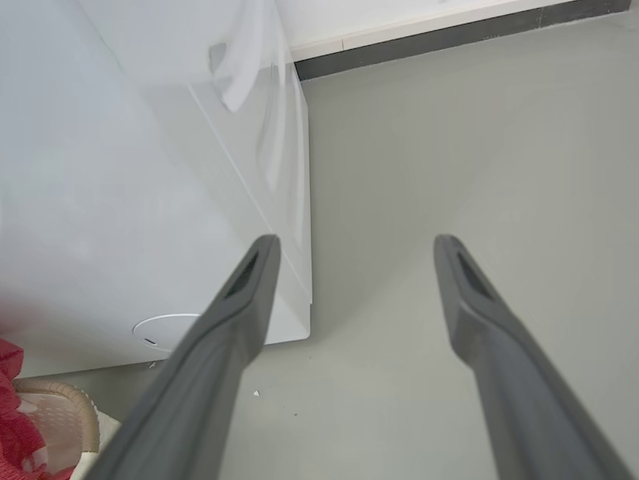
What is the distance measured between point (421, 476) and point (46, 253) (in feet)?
1.274

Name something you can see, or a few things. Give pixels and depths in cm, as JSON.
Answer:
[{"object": "dark skirting", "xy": [466, 36], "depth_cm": 76.9}]

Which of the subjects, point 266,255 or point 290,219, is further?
point 290,219

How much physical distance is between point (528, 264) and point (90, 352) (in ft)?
1.761

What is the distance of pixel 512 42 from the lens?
756 mm

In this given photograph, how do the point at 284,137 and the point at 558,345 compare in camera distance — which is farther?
the point at 284,137

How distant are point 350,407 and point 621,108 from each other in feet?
2.057

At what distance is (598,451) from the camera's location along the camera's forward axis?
0.056 m

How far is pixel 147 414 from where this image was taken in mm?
68

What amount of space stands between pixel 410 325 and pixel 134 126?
375 millimetres

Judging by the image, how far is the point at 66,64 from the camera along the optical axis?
7.51 inches

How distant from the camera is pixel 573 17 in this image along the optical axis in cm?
73.3

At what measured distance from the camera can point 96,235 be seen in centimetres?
29.6

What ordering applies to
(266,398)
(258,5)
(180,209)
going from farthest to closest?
1. (258,5)
2. (266,398)
3. (180,209)

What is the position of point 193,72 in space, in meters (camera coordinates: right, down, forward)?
(-0.090, -0.120, 0.281)

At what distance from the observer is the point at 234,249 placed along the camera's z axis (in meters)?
0.321

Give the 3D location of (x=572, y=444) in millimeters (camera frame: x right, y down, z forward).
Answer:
(39, 31, 57)

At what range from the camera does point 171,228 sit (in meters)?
0.293
